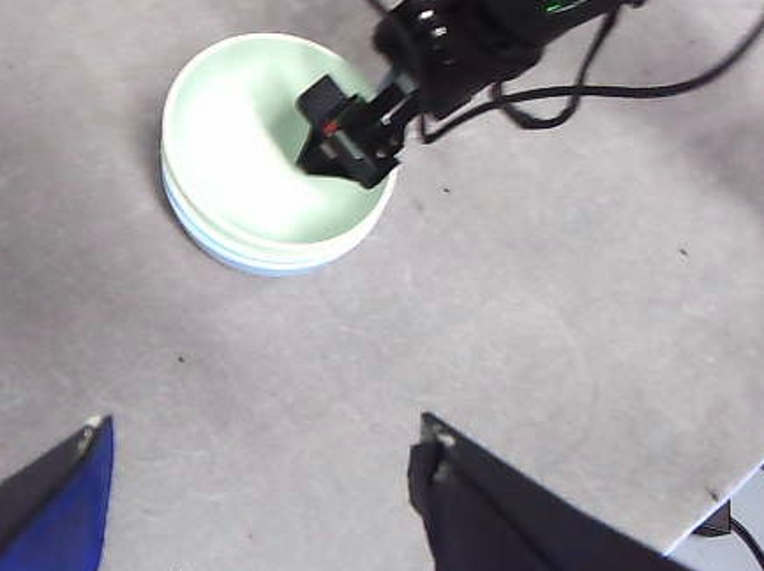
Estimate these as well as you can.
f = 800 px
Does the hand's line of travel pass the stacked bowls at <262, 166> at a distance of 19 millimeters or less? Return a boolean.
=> False
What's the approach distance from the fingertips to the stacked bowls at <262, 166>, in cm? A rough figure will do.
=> 38 centimeters more.
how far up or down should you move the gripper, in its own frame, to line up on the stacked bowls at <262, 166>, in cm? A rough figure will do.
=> It's 4 centimeters down in the gripper's frame.
